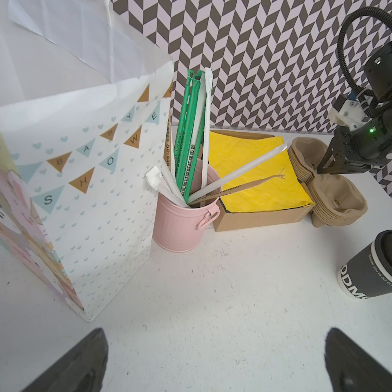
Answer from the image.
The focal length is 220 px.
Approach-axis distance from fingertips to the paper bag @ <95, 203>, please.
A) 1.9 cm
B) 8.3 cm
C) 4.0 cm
B)
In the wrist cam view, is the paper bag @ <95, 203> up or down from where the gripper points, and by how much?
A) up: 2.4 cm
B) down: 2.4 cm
A)
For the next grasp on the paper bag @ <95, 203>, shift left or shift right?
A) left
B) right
A)
